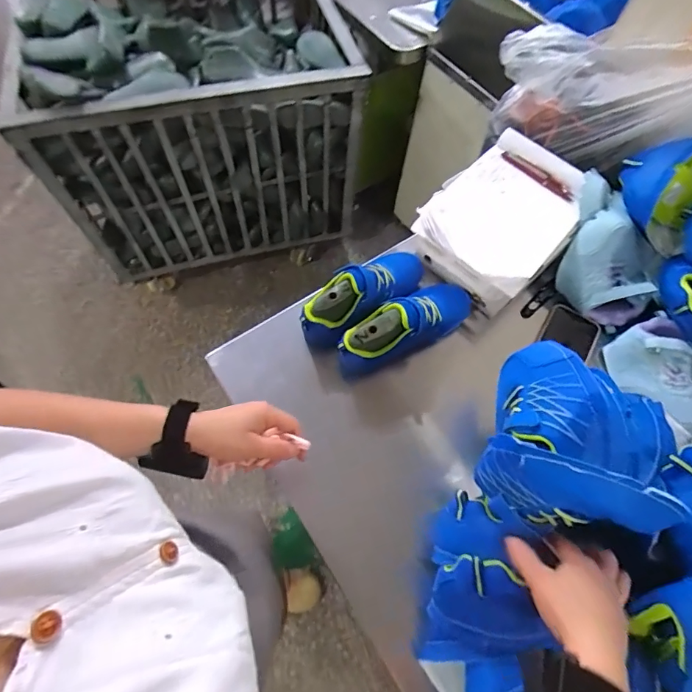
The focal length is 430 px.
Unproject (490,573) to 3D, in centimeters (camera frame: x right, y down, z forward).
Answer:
(14.5, 22.6, 46.2)

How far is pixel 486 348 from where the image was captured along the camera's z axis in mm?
806

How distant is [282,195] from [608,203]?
2.927ft

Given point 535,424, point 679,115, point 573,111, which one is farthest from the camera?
point 573,111

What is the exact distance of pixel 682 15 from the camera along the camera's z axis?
591mm

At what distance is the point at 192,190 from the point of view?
3.841ft

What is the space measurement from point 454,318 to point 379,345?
0.143 metres

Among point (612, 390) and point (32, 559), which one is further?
point (612, 390)

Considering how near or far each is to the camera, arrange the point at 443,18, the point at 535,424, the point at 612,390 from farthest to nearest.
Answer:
the point at 443,18
the point at 612,390
the point at 535,424

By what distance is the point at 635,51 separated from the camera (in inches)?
25.05

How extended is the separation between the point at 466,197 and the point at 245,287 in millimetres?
1133

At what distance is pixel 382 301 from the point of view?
0.656 metres

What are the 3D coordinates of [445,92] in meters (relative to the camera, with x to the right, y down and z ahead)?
(0.297, -0.766, 1.224)

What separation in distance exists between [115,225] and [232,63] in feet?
2.012

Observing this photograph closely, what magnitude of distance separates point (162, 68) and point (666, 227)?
111.3cm

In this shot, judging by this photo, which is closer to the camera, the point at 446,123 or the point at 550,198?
the point at 550,198

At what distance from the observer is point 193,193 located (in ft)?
3.865

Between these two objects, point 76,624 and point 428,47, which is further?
point 428,47

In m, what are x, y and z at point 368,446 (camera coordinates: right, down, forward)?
(0.039, 0.178, 0.802)

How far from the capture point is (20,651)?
20.1 cm

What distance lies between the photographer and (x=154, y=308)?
1.542 m

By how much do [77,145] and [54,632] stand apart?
1075 millimetres

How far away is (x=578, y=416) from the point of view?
0.432 meters
